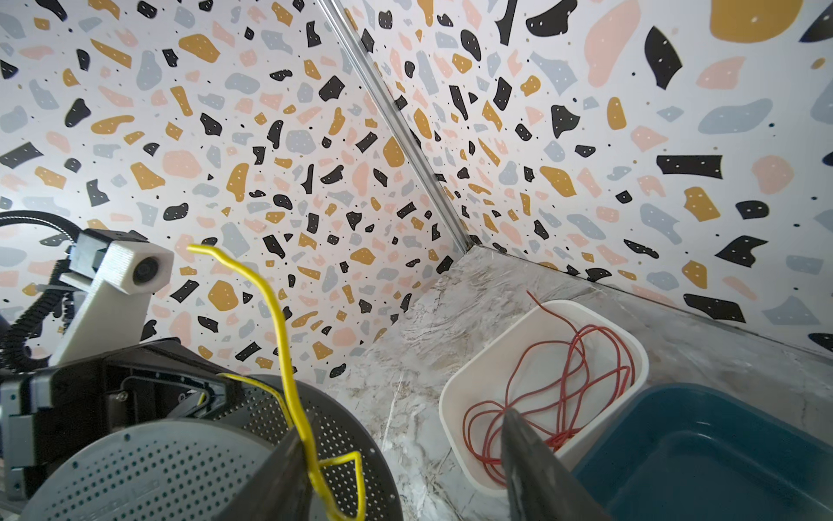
the blue tray at (692, 456) side-to-side offset:
Right 11.0 in.
gripper advance to level with the blue tray at (692, 456):
4.3 in.
